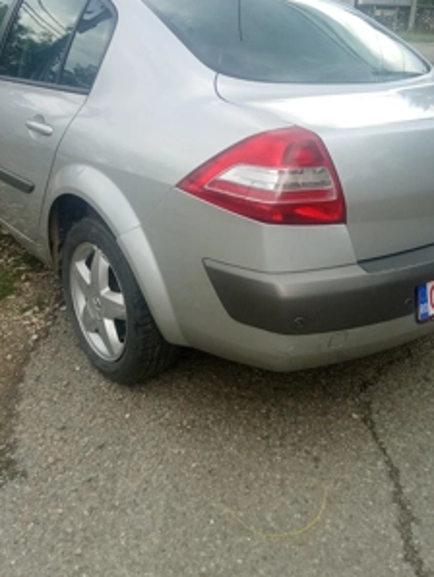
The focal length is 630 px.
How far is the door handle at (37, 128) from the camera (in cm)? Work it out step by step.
Edge pixels: (25, 122), (53, 132)
True span ≈ 10.7 cm
Apparent span = √((53 - 25)² + (132 - 122)²) = 30 px
Distance from the camera = focal length × true span / apparent span = 630 × 10.7 / 30 = 224.7 cm
